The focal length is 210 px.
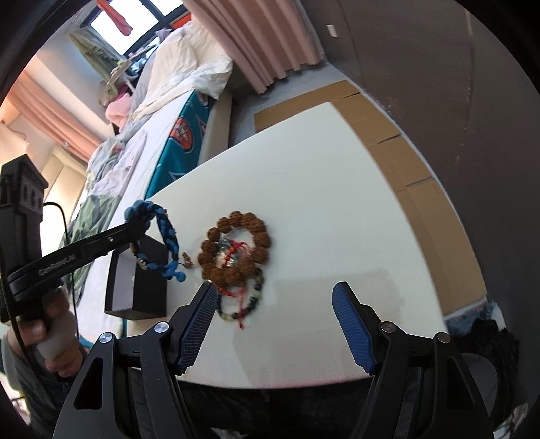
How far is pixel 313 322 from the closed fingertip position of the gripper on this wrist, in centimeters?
6.8

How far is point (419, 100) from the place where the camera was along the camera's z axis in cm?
45.4

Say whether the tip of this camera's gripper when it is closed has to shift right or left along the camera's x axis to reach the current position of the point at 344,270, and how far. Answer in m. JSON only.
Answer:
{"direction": "right", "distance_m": 0.063}

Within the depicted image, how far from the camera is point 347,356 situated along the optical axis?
0.141 meters

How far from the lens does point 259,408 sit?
0.387 meters

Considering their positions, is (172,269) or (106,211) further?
(106,211)

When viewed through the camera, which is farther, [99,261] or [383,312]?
[99,261]

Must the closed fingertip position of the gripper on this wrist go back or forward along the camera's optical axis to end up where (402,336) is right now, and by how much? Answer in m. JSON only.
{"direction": "back", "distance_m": 0.065}

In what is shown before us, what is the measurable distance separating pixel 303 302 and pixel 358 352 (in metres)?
0.110

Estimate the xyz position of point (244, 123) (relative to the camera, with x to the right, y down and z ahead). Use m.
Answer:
(-0.192, -0.734, 1.257)

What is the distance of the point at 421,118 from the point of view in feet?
1.648

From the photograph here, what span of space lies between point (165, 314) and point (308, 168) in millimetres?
277

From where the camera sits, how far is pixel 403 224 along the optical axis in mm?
165

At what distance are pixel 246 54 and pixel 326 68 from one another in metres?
0.626

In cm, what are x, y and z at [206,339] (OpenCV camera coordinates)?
(-7.6, 12.2, 20.7)

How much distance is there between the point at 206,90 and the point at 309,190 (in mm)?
1034

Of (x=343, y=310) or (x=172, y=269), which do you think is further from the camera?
(x=172, y=269)

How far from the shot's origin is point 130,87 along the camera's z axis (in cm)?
121.3

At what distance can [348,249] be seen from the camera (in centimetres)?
18.3

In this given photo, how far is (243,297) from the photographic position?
210mm

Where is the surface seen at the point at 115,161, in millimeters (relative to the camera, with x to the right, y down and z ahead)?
(-870, -394, 863)

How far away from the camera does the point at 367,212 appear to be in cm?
18.8

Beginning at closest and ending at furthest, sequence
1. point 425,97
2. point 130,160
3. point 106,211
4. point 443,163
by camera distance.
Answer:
1. point 425,97
2. point 443,163
3. point 106,211
4. point 130,160

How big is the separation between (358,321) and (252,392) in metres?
0.567

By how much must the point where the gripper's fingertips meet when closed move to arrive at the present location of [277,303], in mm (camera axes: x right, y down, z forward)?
(4, 31, 63)

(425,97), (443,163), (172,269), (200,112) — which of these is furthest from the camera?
(200,112)
